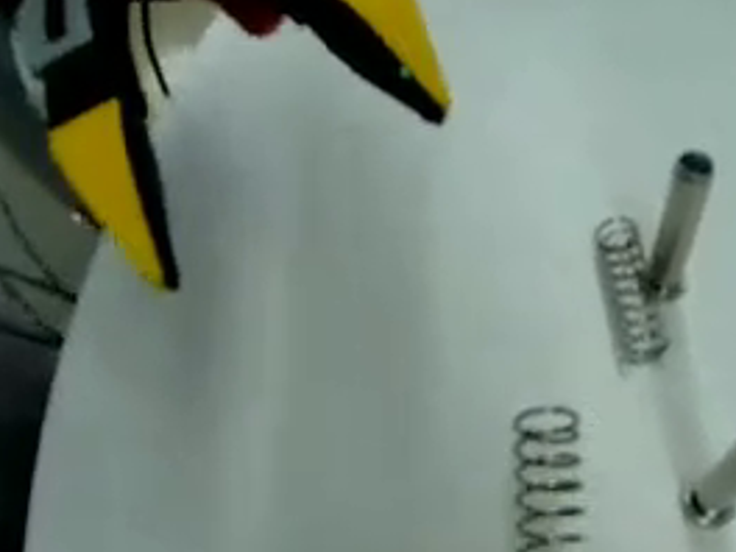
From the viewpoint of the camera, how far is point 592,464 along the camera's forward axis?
156mm

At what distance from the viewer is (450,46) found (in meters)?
0.305

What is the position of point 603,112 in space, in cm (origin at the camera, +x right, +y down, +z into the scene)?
(10.5, -7.7, 24.8)

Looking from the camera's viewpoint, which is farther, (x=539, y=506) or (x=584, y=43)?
(x=584, y=43)

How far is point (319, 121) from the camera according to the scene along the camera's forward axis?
28.2 centimetres

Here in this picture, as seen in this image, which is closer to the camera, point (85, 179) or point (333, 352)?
point (85, 179)

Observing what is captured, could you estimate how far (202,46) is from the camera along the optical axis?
1.209 feet

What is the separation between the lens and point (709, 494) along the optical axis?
5.03 inches

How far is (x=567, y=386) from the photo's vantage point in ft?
0.568

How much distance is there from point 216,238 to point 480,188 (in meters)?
0.114

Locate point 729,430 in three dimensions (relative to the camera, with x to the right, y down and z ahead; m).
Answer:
(0.108, 0.048, 0.150)

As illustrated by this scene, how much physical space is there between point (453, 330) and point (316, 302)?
0.172 feet

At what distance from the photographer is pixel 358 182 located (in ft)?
0.817

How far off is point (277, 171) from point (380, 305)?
3.72 inches

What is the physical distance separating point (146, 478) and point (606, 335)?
167 millimetres

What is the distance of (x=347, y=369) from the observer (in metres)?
0.195

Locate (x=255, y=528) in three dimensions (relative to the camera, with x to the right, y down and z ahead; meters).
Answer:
(-0.039, 0.075, 0.169)

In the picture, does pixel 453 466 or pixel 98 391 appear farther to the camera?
pixel 98 391

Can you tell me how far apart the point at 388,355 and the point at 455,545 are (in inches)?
2.62

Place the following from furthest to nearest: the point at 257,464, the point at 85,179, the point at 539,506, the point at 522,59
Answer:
the point at 522,59 > the point at 257,464 > the point at 539,506 > the point at 85,179

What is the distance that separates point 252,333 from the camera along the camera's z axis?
0.214 metres

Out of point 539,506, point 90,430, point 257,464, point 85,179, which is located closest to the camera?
point 85,179

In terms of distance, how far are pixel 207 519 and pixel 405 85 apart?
142 millimetres
